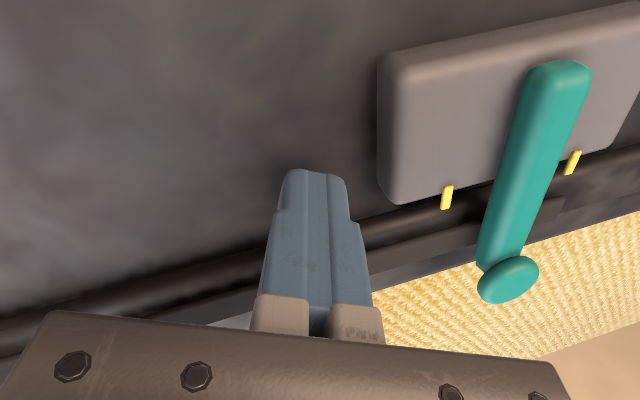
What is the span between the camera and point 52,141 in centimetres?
10.8

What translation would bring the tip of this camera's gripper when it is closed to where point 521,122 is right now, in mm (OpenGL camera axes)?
(71, 30, 13)

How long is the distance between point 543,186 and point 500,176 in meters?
0.01

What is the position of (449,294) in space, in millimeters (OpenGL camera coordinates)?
(119, -87, -334)

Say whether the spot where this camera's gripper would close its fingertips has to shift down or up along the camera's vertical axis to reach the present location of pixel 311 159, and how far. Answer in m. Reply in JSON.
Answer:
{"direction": "up", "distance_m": 0.020}

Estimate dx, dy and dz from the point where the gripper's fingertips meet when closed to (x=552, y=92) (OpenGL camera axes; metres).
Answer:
(0.073, 0.036, 0.025)

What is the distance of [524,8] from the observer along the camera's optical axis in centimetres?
12.2

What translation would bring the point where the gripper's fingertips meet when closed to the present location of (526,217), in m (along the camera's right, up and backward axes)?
(0.086, -0.002, -0.012)

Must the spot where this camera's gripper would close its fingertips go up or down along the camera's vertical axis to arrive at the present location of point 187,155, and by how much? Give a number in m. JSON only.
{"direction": "up", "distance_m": 0.020}

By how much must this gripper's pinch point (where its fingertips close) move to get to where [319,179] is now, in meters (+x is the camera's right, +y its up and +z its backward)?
(0.005, 0.011, 0.015)

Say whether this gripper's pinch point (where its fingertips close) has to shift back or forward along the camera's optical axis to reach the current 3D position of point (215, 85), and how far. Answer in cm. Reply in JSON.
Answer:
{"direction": "back", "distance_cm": 2.1}

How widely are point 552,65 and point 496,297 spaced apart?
10.0cm

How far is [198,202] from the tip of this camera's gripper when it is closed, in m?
0.04

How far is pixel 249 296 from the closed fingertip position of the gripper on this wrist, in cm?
4.8

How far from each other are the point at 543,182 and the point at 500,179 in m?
0.01

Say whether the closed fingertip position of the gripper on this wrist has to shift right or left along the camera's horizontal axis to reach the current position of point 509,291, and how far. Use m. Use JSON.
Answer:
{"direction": "right", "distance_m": 0.090}

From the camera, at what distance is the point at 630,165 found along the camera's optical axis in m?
0.18

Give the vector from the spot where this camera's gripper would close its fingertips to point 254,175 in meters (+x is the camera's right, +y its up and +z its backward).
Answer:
(-0.019, 0.014, -0.004)

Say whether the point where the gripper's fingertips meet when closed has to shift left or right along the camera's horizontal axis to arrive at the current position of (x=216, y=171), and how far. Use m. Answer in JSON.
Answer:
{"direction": "left", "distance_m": 0.032}

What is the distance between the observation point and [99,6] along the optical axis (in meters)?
0.09
